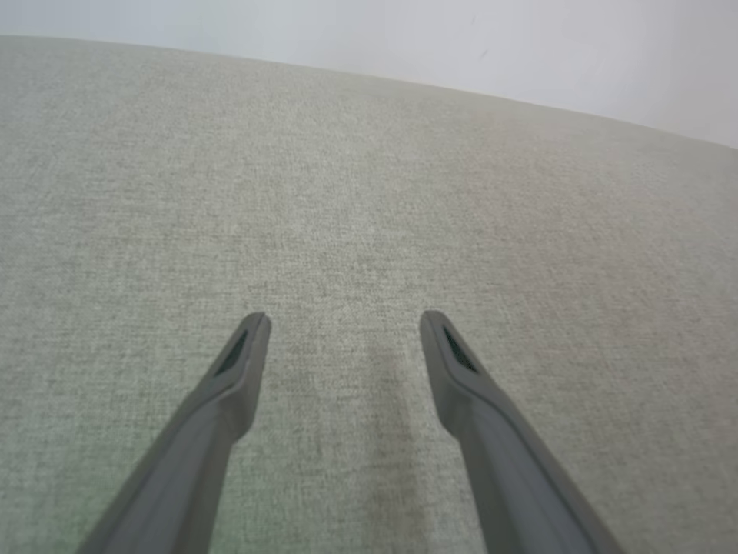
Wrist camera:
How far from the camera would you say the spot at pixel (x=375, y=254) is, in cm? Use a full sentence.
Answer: The estimated depth of the spot at pixel (x=375, y=254) from the camera is 15 centimeters.
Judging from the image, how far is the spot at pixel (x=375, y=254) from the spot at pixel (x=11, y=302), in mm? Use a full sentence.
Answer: The distance from the spot at pixel (x=375, y=254) to the spot at pixel (x=11, y=302) is 125 millimeters.
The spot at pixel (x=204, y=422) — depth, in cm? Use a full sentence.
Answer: From the viewpoint of this photo, the spot at pixel (x=204, y=422) is 7 centimeters away.
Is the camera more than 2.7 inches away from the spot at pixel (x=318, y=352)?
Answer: Yep
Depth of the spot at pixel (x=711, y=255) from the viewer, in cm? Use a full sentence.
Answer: The spot at pixel (x=711, y=255) sits 22 centimeters from the camera.
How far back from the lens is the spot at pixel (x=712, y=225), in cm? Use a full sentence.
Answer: The camera is separated from the spot at pixel (x=712, y=225) by 25 centimeters.
